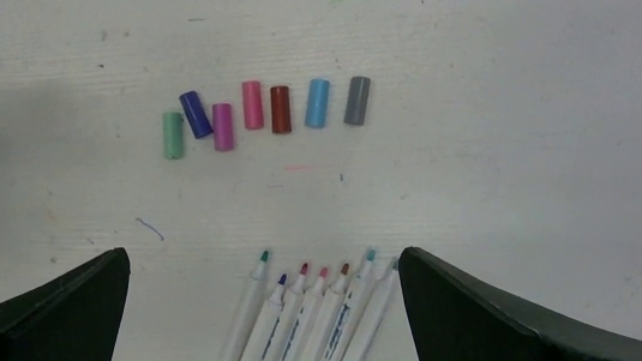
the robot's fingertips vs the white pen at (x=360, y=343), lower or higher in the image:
Higher
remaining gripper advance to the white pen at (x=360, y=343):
3.8 centimetres
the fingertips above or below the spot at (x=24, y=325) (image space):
Above
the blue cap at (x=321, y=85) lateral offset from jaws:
Right: 3.5 centimetres
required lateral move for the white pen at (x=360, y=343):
Right
